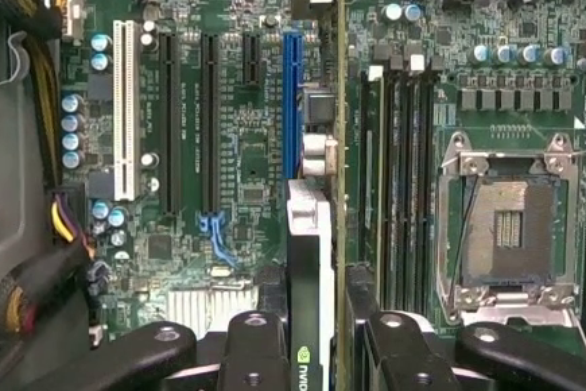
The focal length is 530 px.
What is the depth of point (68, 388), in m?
0.082
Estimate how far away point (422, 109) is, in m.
0.273
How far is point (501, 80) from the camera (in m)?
0.280
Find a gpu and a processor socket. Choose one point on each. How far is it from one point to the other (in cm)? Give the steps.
Gpu: pixel (310, 236), depth ≈ 13.2 cm
Processor socket: pixel (509, 228), depth ≈ 28.4 cm
Difference in the image plane ≈ 12.0 cm
Depth difference = 28.4 − 13.2 = 15.2 cm
Distance = √(difference in the image plane² + depth difference²) = √(12.0² + 15.2²) = 19.4 cm
